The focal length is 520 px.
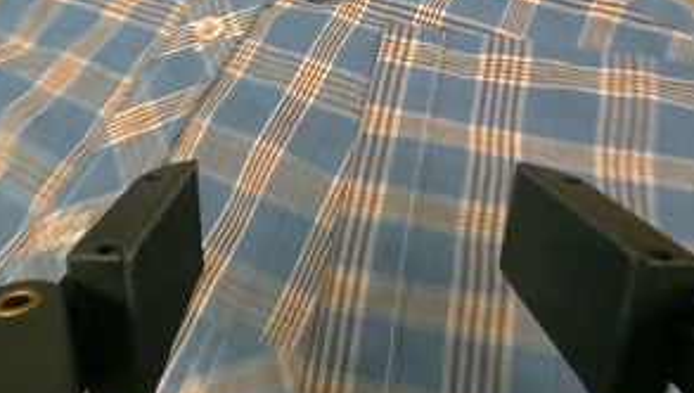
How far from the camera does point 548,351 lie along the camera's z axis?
0.170m

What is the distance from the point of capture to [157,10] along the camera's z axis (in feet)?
0.738

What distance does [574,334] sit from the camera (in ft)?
0.286

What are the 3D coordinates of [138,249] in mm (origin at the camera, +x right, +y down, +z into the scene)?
(-29, 7, 69)

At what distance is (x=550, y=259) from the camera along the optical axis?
0.306 ft

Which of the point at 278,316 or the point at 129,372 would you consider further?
the point at 278,316

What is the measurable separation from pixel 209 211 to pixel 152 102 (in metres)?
0.055

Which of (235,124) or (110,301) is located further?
(235,124)

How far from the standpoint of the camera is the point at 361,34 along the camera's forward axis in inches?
8.78

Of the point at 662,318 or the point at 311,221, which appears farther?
the point at 311,221

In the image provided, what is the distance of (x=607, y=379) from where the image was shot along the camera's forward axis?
3.12 inches

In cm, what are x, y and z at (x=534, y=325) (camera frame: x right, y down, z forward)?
(6.0, 4.1, 17.3)

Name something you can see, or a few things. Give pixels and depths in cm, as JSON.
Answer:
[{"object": "chest pocket", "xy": [510, 126], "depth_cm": 20.5}]

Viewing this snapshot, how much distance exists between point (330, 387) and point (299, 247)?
0.154 ft

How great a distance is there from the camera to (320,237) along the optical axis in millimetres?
184

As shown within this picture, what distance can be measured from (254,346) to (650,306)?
0.123 m

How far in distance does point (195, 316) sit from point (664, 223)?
0.541 ft

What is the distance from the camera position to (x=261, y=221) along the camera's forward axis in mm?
186
